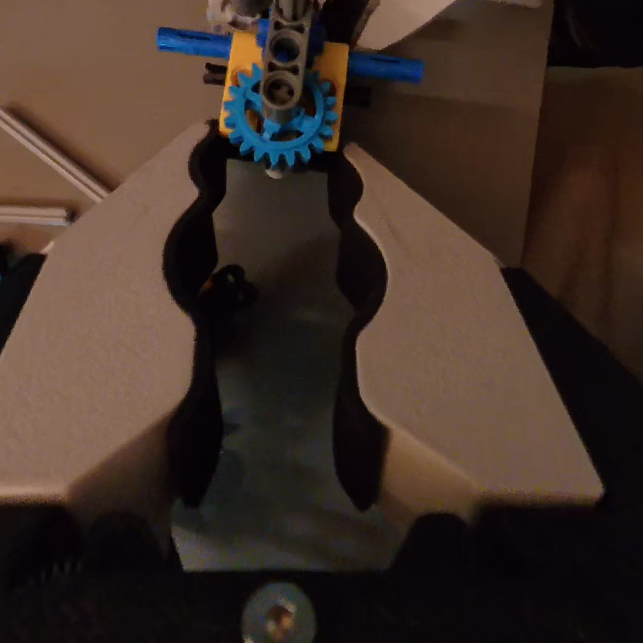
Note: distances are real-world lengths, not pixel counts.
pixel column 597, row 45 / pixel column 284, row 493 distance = 0.91 m.
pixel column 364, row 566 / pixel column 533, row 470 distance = 0.09 m.
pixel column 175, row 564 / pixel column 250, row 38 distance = 0.11 m.
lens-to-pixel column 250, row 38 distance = 0.11 m.
